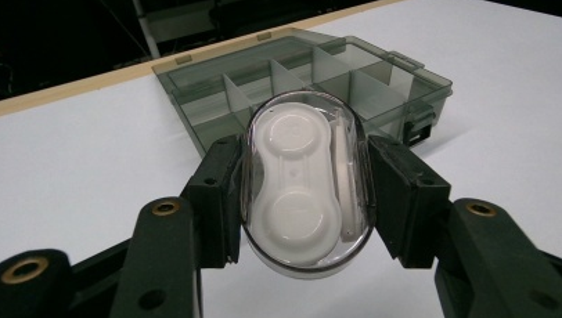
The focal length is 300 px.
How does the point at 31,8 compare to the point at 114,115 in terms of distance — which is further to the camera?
the point at 31,8

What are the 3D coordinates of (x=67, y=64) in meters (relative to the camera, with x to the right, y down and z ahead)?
(-1.001, -0.444, 1.410)

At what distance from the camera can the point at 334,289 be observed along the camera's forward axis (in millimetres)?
162

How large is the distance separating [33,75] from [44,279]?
183.9cm

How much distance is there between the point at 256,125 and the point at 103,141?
245 millimetres

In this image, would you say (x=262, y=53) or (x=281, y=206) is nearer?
(x=281, y=206)

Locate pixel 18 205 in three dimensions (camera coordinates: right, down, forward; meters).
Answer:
(-0.196, 0.035, 0.226)

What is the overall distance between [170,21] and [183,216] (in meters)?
1.60

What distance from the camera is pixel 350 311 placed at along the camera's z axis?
0.501ft

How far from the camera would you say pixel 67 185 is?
240 millimetres

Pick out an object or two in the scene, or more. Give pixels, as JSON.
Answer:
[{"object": "box", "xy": [317, 76]}]

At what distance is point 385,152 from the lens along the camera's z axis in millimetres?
89

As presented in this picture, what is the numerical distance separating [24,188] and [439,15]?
1.835 ft

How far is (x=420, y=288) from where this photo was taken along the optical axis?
0.16m

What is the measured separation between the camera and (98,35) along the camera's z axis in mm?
1351

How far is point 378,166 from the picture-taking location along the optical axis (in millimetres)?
89

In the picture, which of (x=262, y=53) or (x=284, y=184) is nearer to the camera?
(x=284, y=184)

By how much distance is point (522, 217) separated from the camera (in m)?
0.19
